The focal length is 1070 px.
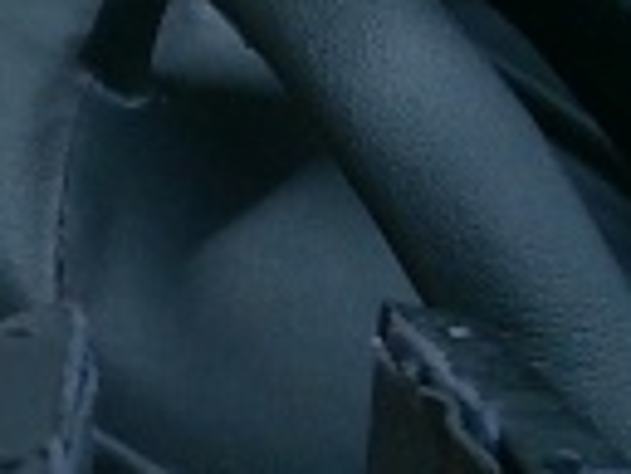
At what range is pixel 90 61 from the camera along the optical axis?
0.580 ft

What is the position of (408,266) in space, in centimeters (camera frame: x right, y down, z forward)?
(1.1, 0.4, 13.5)

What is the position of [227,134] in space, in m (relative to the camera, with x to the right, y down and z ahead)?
(-0.016, -0.017, 0.186)

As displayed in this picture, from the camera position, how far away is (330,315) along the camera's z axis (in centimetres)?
17.6

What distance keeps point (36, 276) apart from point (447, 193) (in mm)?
60

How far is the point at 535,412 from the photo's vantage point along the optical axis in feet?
0.284

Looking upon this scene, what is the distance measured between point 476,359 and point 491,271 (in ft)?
0.125

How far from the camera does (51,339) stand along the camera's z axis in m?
0.093

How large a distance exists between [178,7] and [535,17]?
0.200 feet

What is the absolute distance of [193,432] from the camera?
15.1 cm

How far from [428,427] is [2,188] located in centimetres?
9.0

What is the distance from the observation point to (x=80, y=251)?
16.0 centimetres

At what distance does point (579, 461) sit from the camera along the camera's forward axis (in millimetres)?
79

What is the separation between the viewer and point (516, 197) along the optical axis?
139 mm

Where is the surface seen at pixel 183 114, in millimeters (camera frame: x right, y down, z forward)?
(-23, -21, 183)

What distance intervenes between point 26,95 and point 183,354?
4.9 centimetres

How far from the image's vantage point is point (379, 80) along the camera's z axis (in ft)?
0.474

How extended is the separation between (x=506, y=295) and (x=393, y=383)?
0.034 meters
